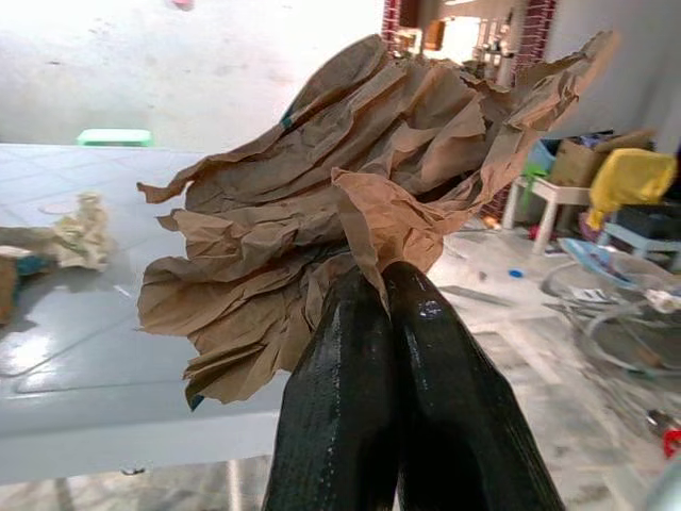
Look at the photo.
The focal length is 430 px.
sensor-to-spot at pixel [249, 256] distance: 5.1 inches
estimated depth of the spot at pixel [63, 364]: 11.6 inches
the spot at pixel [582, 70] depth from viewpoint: 4.2 inches
